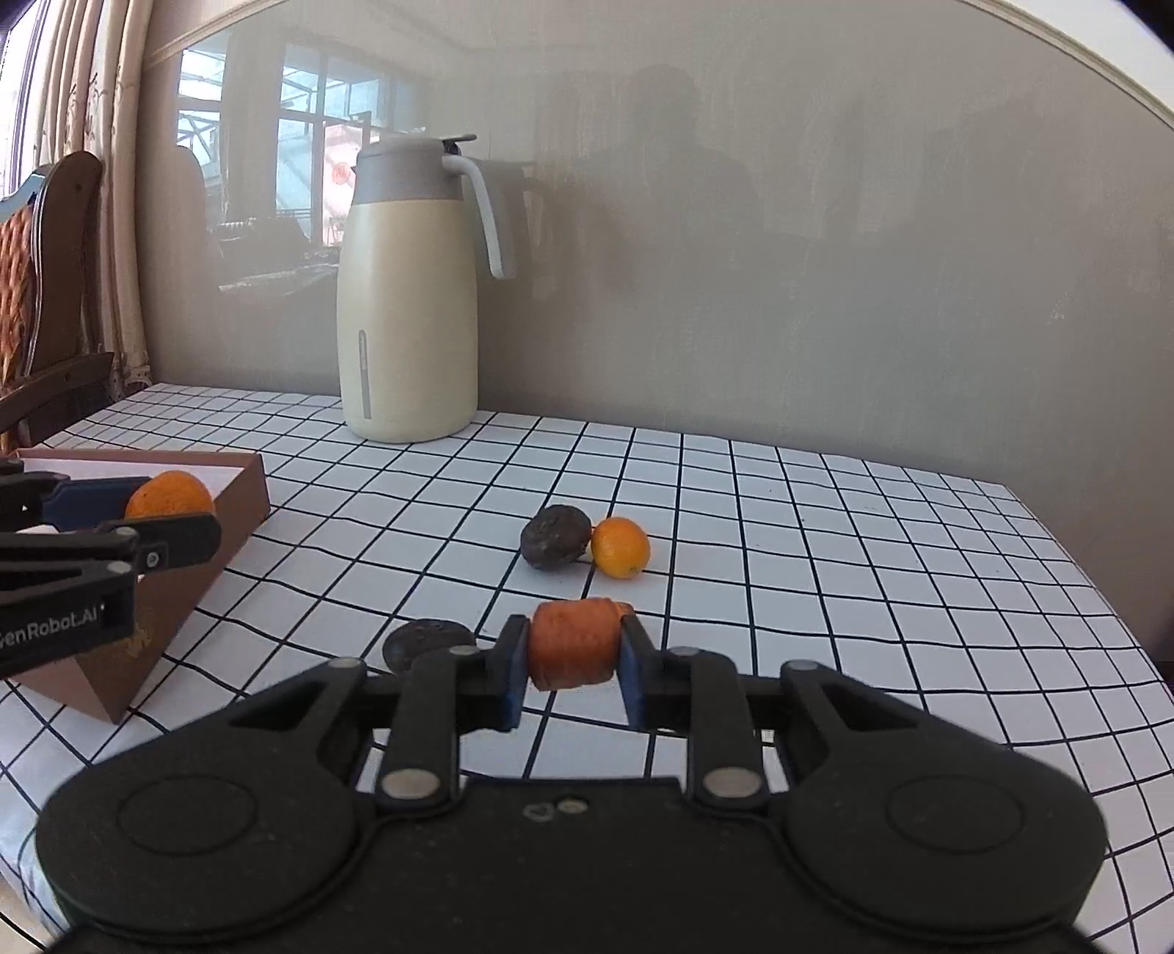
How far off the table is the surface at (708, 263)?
16.7 cm

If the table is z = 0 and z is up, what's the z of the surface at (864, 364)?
9.3 cm

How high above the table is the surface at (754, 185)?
25.3 cm

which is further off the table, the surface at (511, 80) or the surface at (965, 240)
the surface at (511, 80)

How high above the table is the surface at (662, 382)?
4.0 cm

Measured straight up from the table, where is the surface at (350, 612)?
0.0 cm

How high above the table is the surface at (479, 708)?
11.7 cm

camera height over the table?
19.2 cm

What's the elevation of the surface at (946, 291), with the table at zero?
19.0 cm

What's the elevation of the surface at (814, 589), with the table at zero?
0.0 cm

